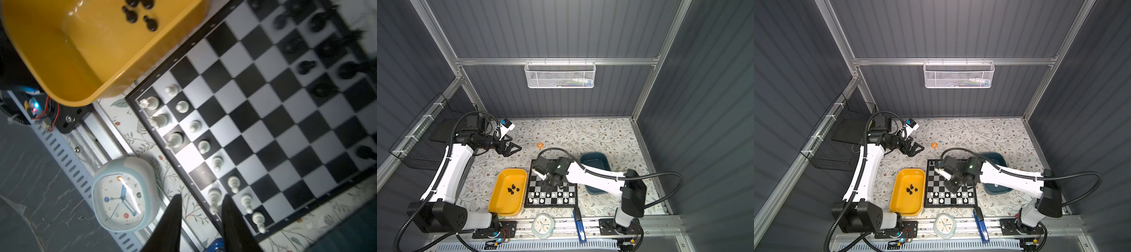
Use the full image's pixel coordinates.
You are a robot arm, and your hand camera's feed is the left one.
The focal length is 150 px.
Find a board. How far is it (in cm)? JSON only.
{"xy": [274, 126], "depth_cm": 20.0}
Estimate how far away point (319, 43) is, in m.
0.18
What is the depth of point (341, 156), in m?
0.20
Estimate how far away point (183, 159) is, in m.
0.22
